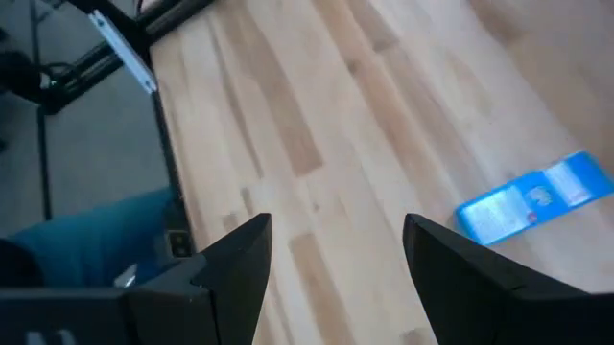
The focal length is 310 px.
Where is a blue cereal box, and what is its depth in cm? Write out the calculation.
Location: (538, 196)
Edges: (523, 176), (543, 222)
Size in the image = √((543 − 523)² + (222 − 176)²) = 50 px
Real size ≈ 4.4 cm
Distance from the camera = focal length × real size / size in the image = 310 × 4.4 / 50 = 27.3 cm
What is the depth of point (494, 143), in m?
0.36
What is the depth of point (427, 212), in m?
0.37
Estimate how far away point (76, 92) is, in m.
0.67
